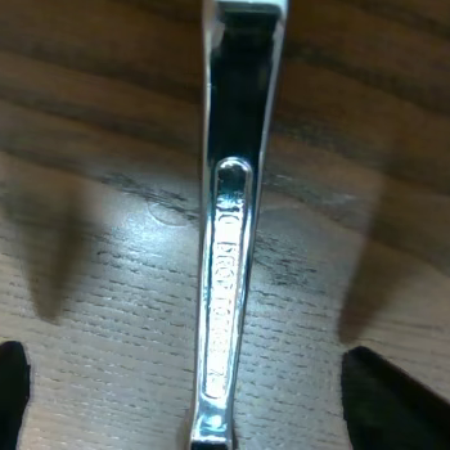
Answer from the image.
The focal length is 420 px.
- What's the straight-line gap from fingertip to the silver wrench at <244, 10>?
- 7.3cm
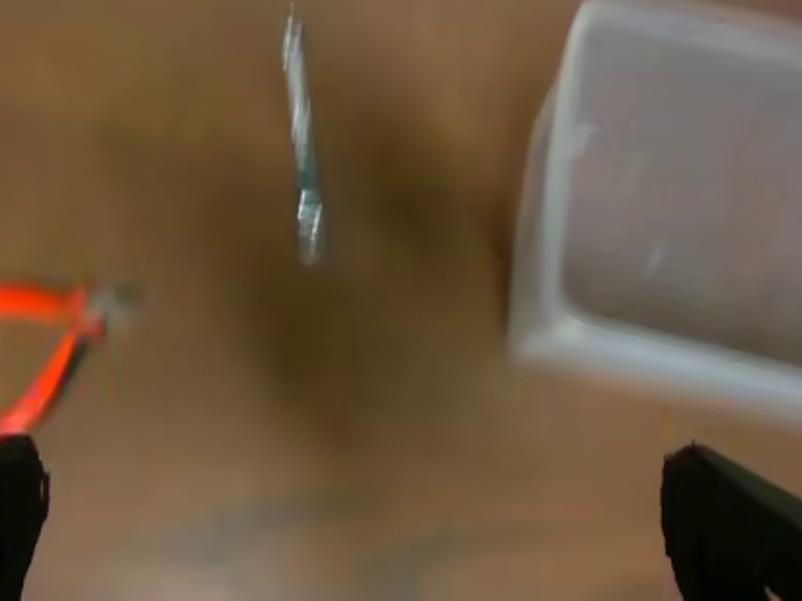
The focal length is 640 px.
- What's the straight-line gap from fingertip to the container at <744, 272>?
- 37.4cm
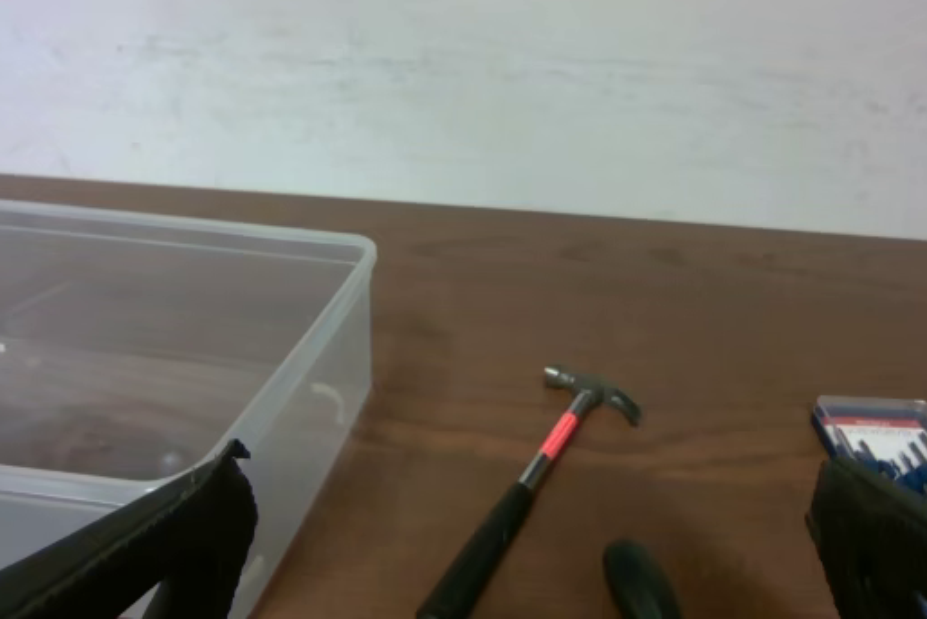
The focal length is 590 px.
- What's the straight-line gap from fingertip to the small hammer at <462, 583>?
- 18.9cm
